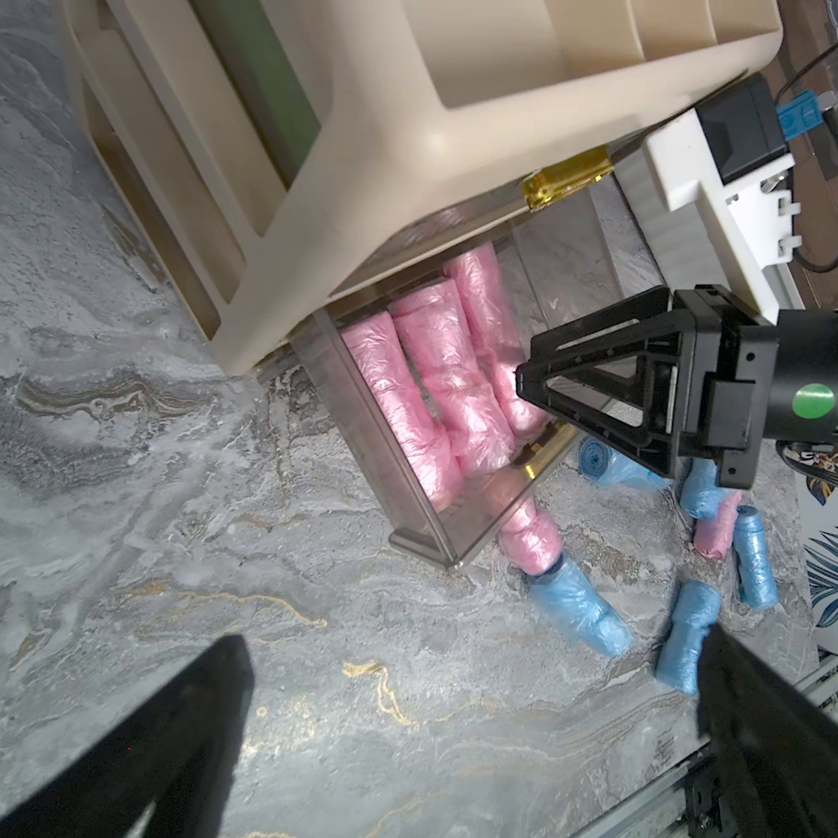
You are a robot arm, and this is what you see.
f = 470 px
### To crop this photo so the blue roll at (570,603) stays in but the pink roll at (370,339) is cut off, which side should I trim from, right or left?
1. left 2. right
1

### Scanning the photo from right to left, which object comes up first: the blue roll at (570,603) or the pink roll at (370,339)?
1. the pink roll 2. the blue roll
2

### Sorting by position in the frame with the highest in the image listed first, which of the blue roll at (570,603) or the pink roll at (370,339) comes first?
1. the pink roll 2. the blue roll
1

